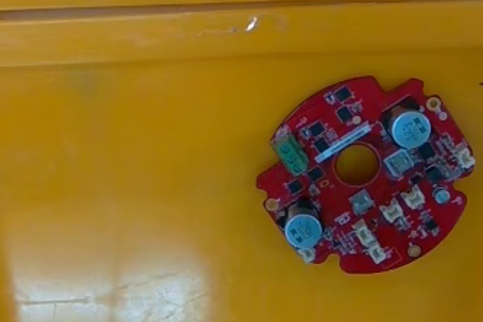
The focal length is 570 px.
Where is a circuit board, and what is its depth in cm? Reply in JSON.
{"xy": [411, 199], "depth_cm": 25.6}
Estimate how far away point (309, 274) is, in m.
0.283
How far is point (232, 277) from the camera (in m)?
0.283
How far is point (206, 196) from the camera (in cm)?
26.7
